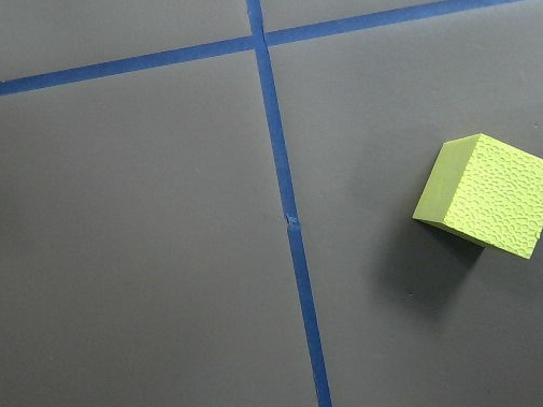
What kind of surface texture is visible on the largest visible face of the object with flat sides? Bumpy, pebbled texture
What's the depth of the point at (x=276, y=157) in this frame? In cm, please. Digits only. 36.9
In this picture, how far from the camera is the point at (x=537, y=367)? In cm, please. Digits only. 37.7
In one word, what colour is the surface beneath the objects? Grey
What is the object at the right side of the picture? A yellow-green block
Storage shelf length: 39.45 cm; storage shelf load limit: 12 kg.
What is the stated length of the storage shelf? The stated length of the storage shelf is 39.45 cm.
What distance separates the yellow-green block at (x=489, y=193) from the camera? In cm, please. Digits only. 31.3
